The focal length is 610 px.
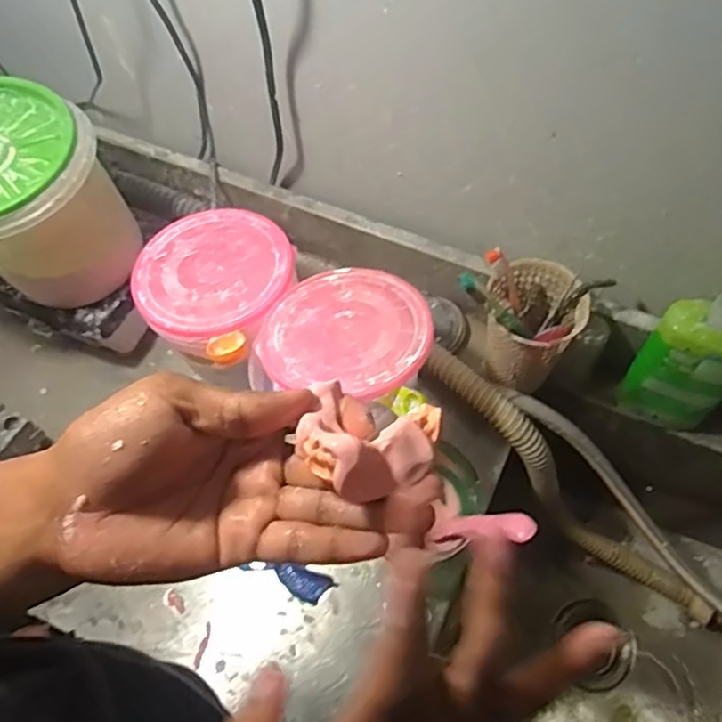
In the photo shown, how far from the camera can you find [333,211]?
0.72m

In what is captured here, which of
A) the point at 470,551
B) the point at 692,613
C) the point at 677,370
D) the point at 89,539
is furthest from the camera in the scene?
the point at 692,613

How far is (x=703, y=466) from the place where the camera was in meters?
0.69

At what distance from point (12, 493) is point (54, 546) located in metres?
0.03

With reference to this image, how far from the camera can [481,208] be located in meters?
0.64

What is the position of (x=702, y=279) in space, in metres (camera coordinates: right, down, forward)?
(0.330, -0.078, 0.560)

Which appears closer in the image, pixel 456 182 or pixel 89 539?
pixel 89 539

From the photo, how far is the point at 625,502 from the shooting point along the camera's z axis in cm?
70.6

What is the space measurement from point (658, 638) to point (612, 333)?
0.47 metres

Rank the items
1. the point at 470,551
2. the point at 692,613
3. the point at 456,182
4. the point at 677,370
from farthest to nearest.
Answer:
the point at 692,613, the point at 456,182, the point at 677,370, the point at 470,551

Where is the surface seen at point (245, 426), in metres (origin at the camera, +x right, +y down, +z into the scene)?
(-0.052, 0.030, 0.288)

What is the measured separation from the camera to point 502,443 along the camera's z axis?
67.4cm

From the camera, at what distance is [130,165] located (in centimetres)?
81.3

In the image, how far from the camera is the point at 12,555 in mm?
286

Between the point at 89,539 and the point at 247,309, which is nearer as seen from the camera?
the point at 89,539

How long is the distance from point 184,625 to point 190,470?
396 mm

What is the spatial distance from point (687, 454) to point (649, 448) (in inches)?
1.68

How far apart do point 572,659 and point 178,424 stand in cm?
19.7

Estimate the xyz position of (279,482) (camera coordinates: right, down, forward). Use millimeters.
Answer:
(-38, 58, 298)

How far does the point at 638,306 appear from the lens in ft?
2.06

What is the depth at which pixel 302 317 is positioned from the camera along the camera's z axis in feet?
1.90

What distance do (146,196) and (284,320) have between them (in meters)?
0.37
